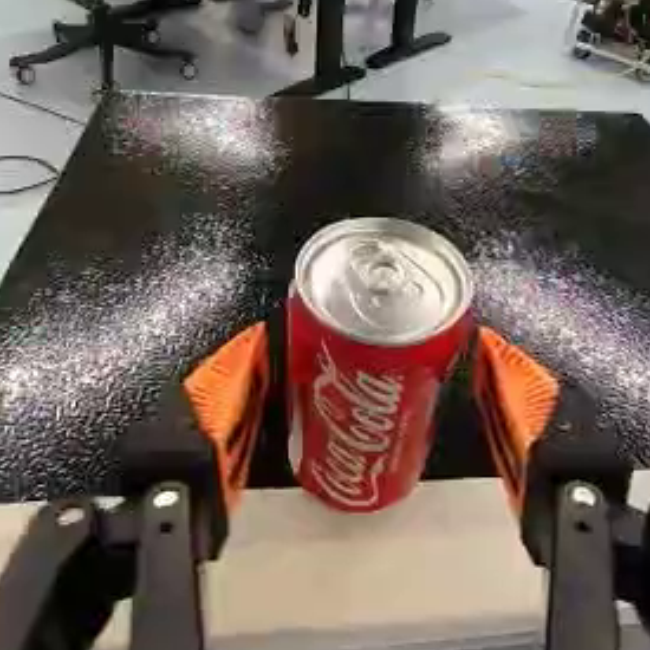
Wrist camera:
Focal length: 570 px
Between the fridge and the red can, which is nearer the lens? the red can
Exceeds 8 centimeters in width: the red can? no
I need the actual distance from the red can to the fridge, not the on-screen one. Looks like 18.3 centimeters.
